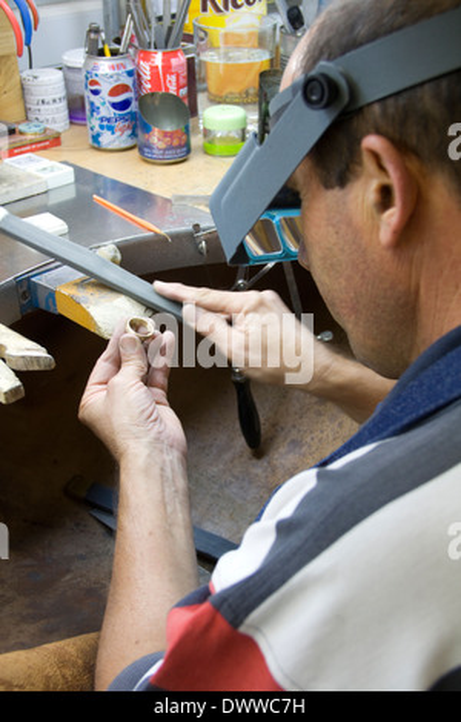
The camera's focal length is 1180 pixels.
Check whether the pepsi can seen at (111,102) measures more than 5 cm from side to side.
Yes.

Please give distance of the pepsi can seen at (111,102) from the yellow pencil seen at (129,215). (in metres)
0.229 m.

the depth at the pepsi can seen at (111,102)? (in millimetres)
1525 mm.

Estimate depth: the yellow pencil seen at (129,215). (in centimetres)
137.2 cm.

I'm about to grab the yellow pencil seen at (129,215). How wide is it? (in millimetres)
8 mm.

